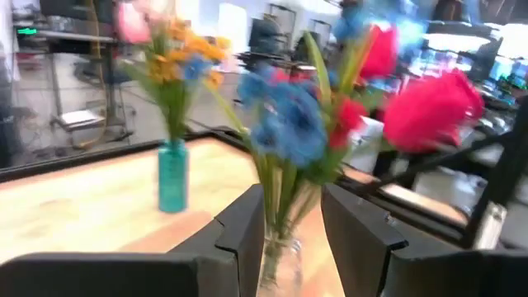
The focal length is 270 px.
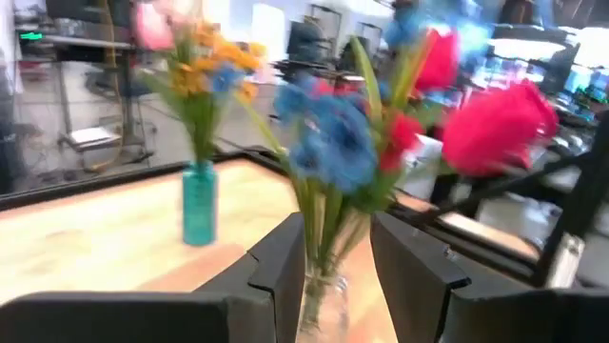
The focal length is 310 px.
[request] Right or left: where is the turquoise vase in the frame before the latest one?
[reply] left
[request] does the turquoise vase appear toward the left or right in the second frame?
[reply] left
